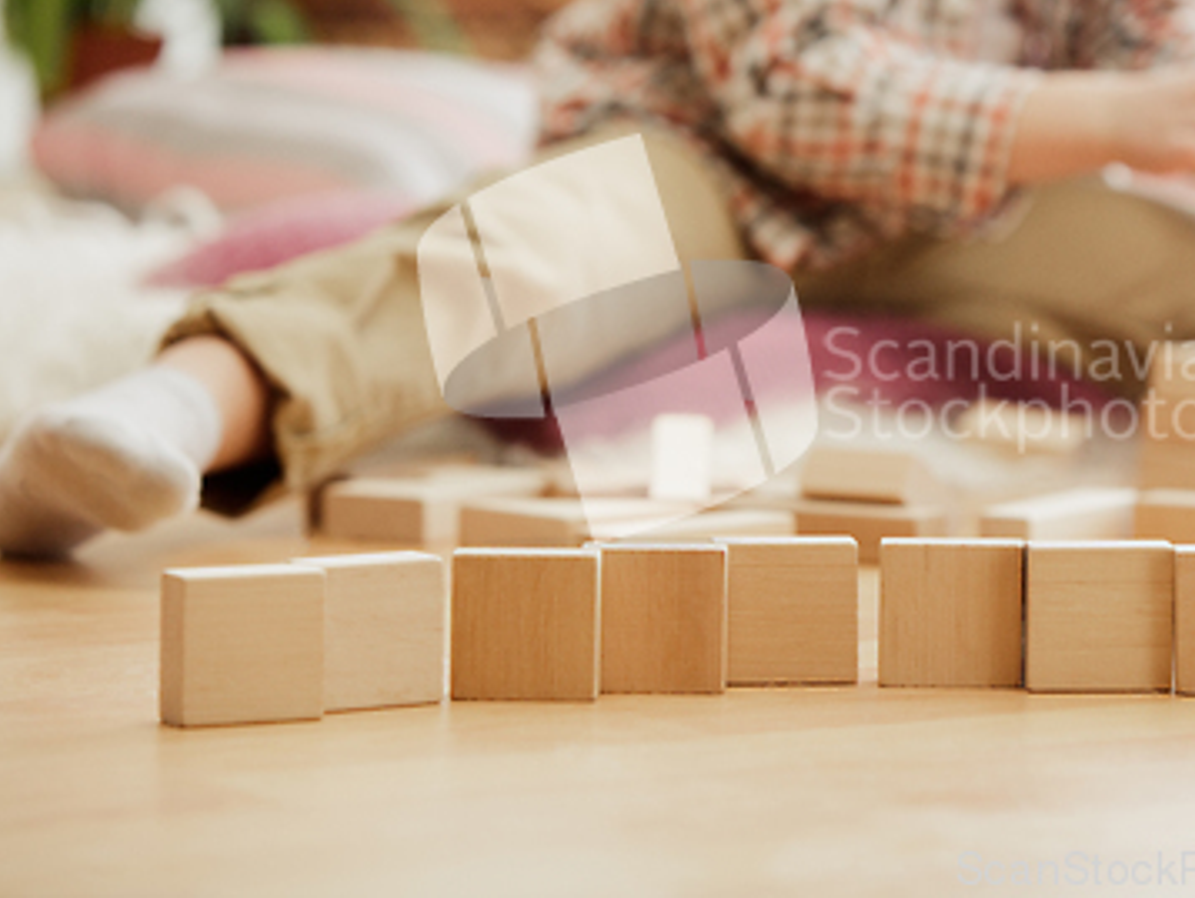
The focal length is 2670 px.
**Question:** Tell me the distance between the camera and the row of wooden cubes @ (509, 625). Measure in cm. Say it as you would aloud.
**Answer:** seventy-seven centimetres

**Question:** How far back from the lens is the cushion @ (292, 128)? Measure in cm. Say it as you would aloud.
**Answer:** one hundred seventy-eight centimetres

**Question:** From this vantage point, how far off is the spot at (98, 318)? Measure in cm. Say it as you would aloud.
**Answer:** one hundred twenty-two centimetres

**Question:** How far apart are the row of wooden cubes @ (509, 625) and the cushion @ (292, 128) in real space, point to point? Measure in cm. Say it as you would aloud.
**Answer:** one hundred seven centimetres

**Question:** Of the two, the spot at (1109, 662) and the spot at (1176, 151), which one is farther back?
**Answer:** the spot at (1176, 151)

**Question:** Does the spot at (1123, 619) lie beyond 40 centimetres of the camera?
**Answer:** yes

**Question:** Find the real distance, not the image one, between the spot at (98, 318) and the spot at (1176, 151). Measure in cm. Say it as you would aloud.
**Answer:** fifty centimetres

